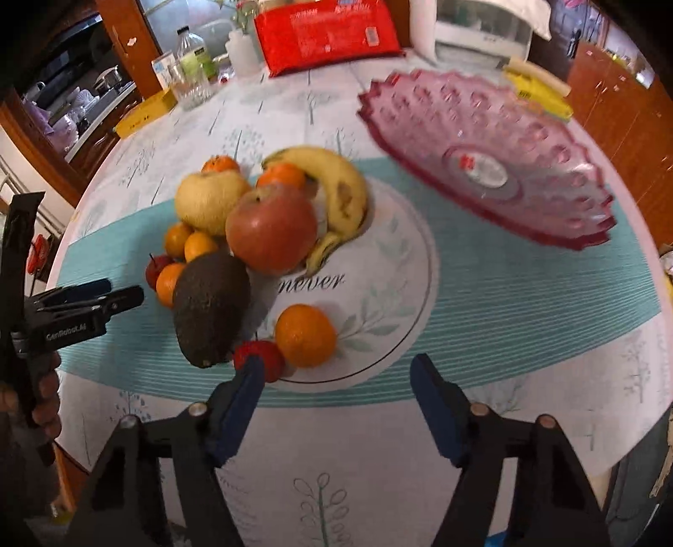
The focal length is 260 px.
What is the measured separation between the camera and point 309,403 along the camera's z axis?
0.17m

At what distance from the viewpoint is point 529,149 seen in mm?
215

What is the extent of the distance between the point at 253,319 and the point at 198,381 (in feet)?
0.23

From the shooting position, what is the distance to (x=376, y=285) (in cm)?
19.3

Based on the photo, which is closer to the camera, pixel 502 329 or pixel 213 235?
pixel 502 329

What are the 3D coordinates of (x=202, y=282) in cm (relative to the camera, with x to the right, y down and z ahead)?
(-8.6, -0.5, 14.8)

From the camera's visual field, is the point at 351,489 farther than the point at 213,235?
No

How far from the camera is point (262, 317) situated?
0.19 meters

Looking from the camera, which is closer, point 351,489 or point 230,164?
point 351,489

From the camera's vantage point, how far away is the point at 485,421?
0.07 m

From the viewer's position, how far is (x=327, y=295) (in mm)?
193

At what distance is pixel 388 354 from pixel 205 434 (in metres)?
0.13

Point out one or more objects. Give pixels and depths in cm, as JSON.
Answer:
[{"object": "small red fruit", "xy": [274, 360], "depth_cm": 15.5}, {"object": "pink bowl", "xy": [547, 202], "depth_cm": 18.9}, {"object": "apple", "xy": [271, 229], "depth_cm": 15.8}, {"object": "orange", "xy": [305, 335], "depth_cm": 15.0}]

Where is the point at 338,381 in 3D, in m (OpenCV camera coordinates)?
(0.001, 0.063, 0.169)

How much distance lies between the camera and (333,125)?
0.28 meters

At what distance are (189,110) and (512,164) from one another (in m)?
0.59

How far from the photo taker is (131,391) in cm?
17.5

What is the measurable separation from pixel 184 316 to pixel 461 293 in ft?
0.65
